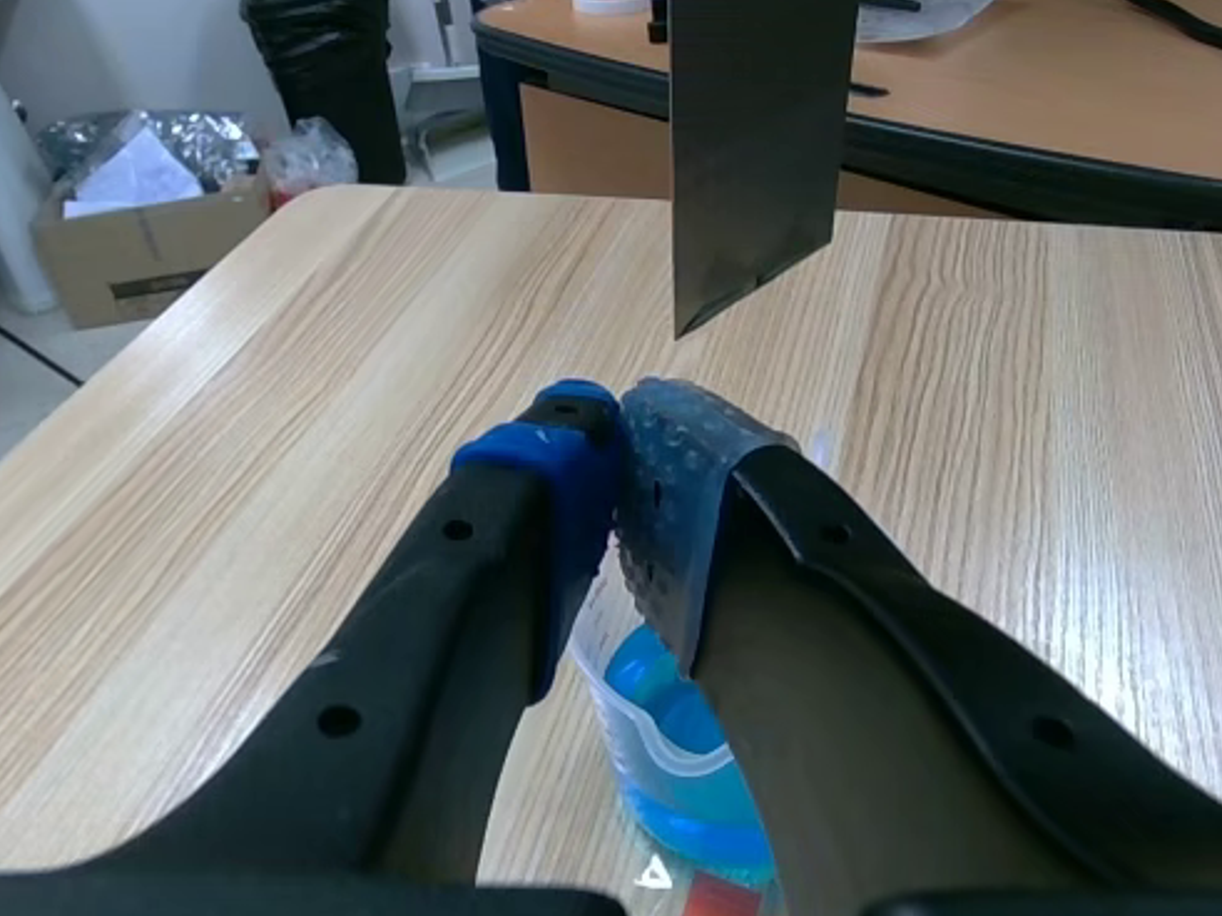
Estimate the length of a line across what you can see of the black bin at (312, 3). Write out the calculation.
Real span ≈ 27.7 cm
Edges: (261, 56), (388, 43)
Span in pixels = √((388 − 261)² + (56 − 43)²) = 128 px
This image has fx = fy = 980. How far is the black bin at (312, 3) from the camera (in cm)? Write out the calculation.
Distance from the camera = focal length × real span ÷ span in pixels = 980 × 27.7 ÷ 128 = 212.1 cm
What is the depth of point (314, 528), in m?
0.423
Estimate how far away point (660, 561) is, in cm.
11.5
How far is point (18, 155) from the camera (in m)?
2.078
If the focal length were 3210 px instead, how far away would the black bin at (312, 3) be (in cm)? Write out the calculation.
Distance from the camera = focal length × real span ÷ span in pixels = 3210 × 27.7 ÷ 128 = 694.7 cm
